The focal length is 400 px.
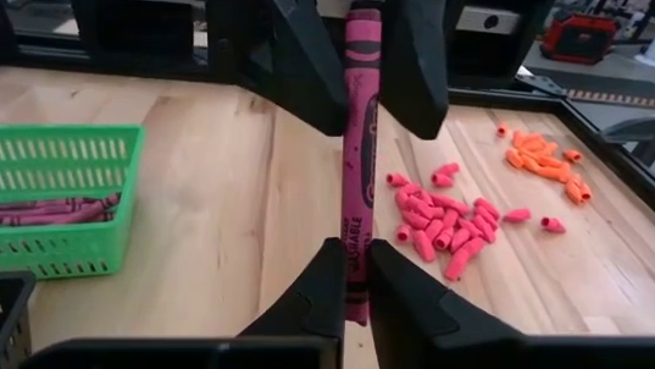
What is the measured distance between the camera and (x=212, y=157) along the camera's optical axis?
0.39 m

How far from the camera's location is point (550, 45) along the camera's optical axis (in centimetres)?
353.2

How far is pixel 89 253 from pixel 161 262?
4.8 cm

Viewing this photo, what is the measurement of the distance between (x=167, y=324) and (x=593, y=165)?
47.4cm

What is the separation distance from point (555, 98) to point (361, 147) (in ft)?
1.85

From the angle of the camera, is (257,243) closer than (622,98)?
Yes

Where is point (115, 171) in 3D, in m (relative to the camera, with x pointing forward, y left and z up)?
(0.317, 0.172, 0.010)

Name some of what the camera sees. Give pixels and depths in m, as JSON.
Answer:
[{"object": "magenta crayon", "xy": [360, 135], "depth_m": 0.096}]

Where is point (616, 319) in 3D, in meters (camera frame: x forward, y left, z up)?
(0.287, -0.211, -0.098)

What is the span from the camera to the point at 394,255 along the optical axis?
0.09 metres

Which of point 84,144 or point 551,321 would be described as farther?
point 84,144

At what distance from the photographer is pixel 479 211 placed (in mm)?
349

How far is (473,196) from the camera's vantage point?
0.39m

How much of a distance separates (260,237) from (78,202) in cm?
14.2

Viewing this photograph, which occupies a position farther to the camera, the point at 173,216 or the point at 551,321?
the point at 173,216

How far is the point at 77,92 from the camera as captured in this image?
0.45 meters

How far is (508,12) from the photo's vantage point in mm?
175

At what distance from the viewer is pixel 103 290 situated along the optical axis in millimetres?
253
